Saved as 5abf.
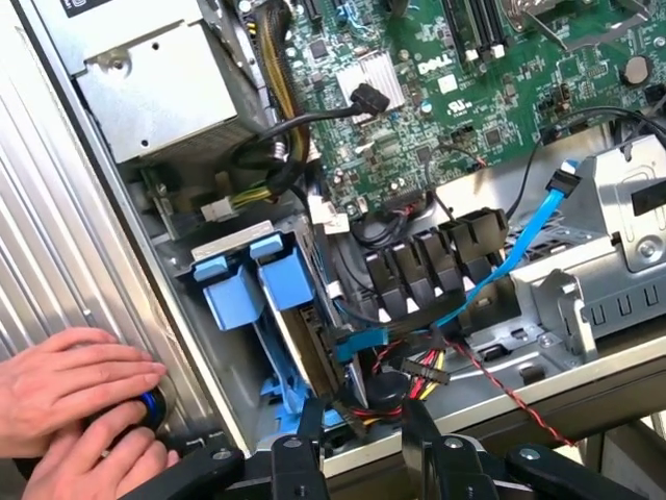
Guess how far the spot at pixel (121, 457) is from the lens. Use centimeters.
In this image, the depth of the spot at pixel (121, 457) is roughly 32.5 centimetres.
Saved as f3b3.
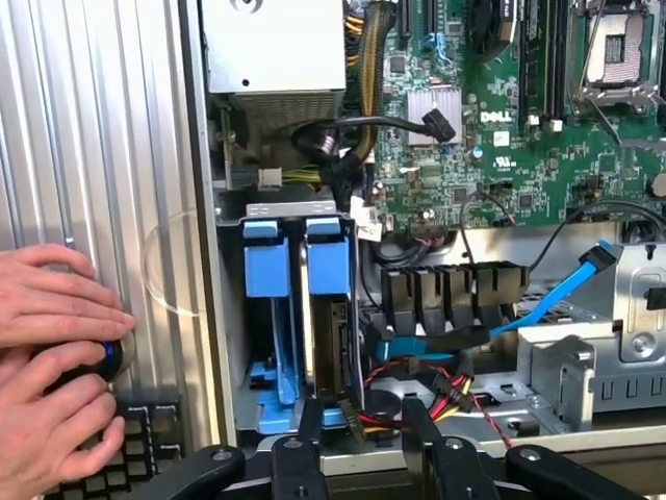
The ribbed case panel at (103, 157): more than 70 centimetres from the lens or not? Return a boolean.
false
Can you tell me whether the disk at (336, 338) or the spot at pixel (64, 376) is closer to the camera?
Between the spot at pixel (64, 376) and the disk at (336, 338), the nearer to the camera turns out to be the disk at (336, 338).
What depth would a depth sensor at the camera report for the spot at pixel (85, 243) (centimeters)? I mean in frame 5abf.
The distance from the camera to the spot at pixel (85, 243) is 37.3 centimetres.
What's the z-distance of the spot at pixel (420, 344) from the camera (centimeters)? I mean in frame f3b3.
From the lens, the spot at pixel (420, 344) is about 18.7 centimetres away.
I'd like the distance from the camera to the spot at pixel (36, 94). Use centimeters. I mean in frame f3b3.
From where the picture was taken, the spot at pixel (36, 94) is about 33.9 centimetres away.
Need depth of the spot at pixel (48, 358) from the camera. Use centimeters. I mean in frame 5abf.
The spot at pixel (48, 358) sits 32.0 centimetres from the camera.
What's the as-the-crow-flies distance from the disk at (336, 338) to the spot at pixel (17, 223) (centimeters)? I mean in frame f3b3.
Taking depth into account, the disk at (336, 338) and the spot at pixel (17, 223) are 31.4 centimetres apart.
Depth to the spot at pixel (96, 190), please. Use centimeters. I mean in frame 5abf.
The camera's distance to the spot at pixel (96, 190) comes out to 36.4 centimetres.
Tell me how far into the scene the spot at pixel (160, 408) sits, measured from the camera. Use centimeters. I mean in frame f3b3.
The spot at pixel (160, 408) lies at roughly 36.2 centimetres from the camera.
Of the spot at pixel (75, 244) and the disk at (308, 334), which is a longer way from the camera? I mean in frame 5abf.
Checking the spot at pixel (75, 244) against the disk at (308, 334), the farther from the camera turns out to be the spot at pixel (75, 244).
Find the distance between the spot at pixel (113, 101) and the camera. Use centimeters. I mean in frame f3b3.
Along the camera's viewing axis, the spot at pixel (113, 101) is 34.5 centimetres out.
